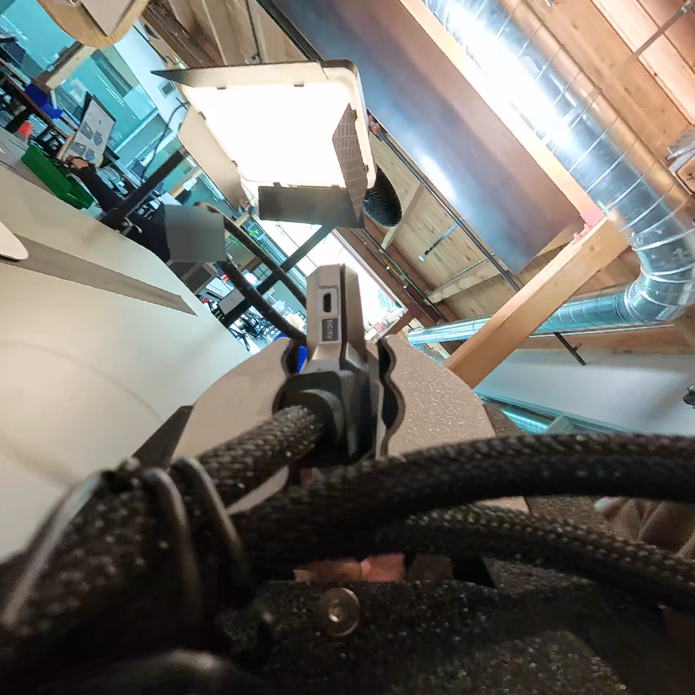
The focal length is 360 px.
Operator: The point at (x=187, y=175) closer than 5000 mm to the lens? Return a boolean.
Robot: true
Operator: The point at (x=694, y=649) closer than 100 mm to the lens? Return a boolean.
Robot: false
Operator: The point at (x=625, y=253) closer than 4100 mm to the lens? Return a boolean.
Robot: true
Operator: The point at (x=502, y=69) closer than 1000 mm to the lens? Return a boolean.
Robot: false
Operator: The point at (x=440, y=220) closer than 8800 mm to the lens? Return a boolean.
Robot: true
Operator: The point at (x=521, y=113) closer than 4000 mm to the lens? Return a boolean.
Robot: true
